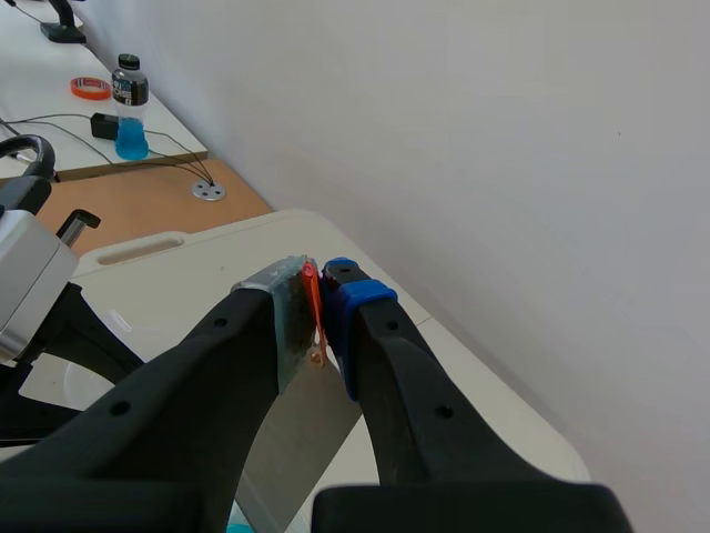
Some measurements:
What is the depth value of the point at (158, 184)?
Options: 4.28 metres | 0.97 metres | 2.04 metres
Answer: 0.97 metres
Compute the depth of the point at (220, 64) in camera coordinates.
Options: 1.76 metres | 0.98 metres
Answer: 0.98 metres
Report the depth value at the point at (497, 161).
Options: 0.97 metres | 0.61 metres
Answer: 0.61 metres
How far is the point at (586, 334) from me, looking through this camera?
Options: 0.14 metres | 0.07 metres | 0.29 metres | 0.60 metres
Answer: 0.60 metres
